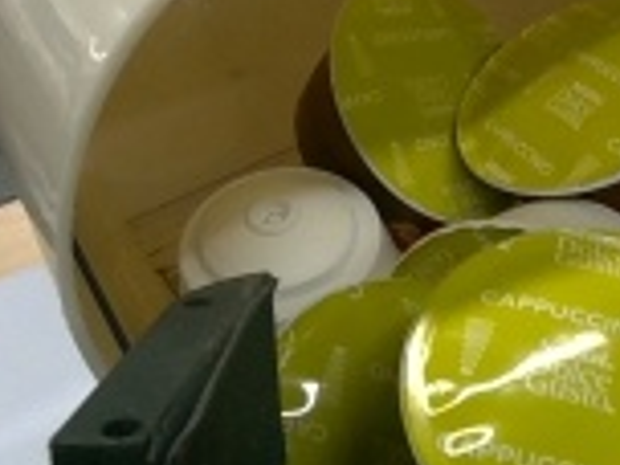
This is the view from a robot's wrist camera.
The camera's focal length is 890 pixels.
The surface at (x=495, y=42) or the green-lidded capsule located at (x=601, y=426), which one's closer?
green-lidded capsule located at (x=601, y=426)
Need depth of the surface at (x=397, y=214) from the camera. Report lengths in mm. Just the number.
167
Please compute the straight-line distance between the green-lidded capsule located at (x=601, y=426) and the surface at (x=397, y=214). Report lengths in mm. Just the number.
88
